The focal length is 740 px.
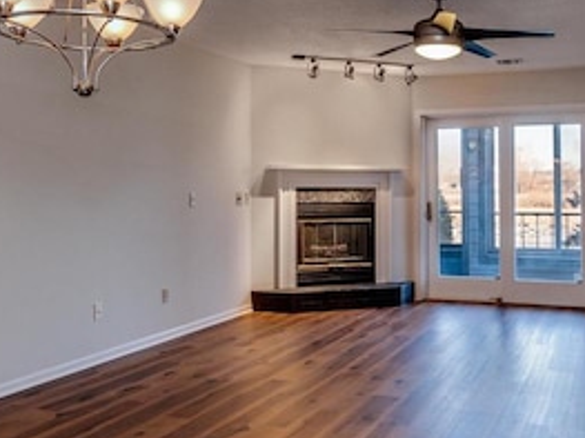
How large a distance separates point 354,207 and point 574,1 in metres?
3.69

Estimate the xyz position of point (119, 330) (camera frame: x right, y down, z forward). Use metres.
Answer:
(-1.27, 0.81, 5.57)

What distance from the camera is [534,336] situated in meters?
6.14

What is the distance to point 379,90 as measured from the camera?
7915mm

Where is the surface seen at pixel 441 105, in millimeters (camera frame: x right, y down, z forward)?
(1618, -1234, 7905)

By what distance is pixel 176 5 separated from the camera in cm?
267

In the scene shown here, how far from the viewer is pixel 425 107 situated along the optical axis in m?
7.97

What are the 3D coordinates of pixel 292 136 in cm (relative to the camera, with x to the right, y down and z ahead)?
(1, -86, 762)

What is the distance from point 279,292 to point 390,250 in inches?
54.0

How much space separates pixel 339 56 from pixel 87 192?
2692 millimetres

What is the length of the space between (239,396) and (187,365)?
870mm

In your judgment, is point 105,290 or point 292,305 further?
point 292,305

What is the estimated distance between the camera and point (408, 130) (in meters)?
8.07

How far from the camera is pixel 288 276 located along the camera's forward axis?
7625 millimetres

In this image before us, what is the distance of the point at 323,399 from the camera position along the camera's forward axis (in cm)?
443

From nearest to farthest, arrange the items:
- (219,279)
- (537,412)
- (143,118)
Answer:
(537,412)
(143,118)
(219,279)

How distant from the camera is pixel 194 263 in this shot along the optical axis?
650 cm

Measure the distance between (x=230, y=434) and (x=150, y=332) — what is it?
7.38 ft

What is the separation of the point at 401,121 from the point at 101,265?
13.0 feet

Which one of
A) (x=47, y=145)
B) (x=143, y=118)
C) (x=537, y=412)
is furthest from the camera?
(x=143, y=118)

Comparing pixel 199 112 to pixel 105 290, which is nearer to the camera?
pixel 105 290

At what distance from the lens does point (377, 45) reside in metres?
6.14

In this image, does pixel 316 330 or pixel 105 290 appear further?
pixel 316 330
